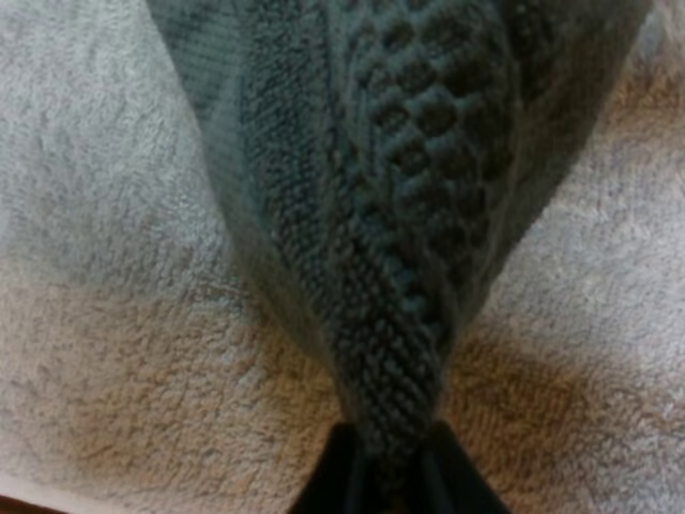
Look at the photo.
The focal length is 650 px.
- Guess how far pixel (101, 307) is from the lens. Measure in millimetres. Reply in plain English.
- The range from the camera to pixel (101, 307) is 169 millimetres.
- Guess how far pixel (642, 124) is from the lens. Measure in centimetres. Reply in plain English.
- In camera coordinates, pixel (642, 124) has a depth of 16.2 centimetres.
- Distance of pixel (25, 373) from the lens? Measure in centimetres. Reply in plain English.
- From the lens, pixel (25, 373) is about 17.0 centimetres away.
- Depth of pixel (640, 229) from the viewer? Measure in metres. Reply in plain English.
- Pixel (640, 229) sits 0.166 metres from the camera.
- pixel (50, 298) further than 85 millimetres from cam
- yes
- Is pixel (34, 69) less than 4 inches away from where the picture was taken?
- no
